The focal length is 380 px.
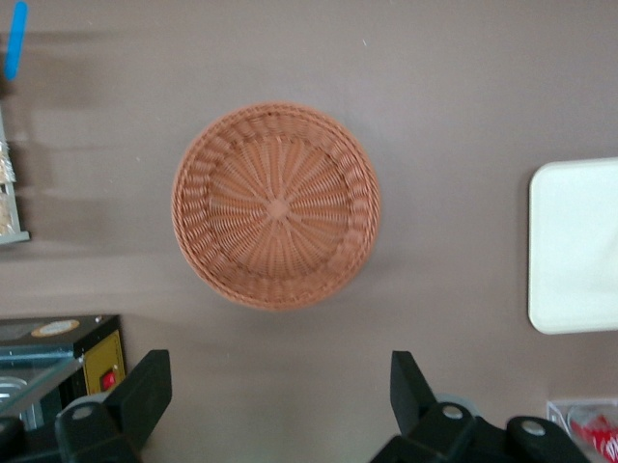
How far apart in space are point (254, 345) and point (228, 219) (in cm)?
21.3

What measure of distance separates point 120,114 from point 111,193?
0.400 ft

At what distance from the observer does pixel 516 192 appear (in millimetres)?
570

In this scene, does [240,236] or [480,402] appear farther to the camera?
[480,402]

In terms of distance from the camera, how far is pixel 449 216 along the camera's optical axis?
1.897 feet

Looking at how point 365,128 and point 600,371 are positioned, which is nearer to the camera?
point 365,128

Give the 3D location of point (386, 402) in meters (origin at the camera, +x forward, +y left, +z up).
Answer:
(0.626, -0.126, -0.279)

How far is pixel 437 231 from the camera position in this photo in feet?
1.909

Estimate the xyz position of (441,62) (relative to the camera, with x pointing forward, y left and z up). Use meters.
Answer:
(0.545, -0.190, 0.255)

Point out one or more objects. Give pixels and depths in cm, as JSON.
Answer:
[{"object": "basket", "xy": [276, 206], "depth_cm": 56.7}, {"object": "tray", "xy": [575, 246], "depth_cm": 57.8}]

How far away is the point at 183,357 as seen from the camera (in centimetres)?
62.2

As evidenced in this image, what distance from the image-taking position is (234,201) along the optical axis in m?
0.569

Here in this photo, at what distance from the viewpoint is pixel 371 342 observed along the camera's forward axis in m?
0.611

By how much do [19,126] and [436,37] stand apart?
0.642 metres

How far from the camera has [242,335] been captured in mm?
614

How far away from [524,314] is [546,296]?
0.142 ft

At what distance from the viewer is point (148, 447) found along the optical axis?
2.124 feet
